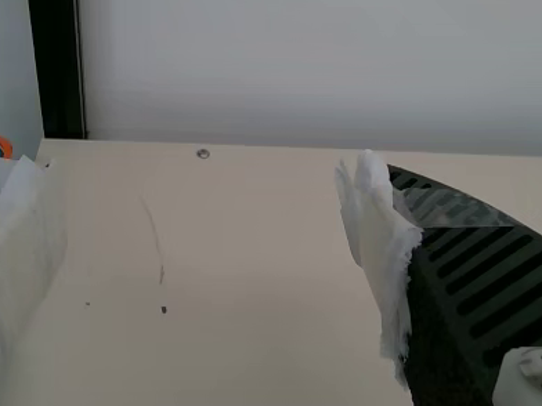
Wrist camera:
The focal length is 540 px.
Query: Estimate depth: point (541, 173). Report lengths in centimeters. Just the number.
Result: 64.9
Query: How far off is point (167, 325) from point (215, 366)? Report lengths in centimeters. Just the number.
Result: 5.0
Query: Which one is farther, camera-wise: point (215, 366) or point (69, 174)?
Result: point (69, 174)
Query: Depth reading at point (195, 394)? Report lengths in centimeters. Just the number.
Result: 38.4
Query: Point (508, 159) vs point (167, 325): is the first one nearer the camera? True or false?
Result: False.
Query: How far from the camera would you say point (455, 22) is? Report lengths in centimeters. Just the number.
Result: 58.7
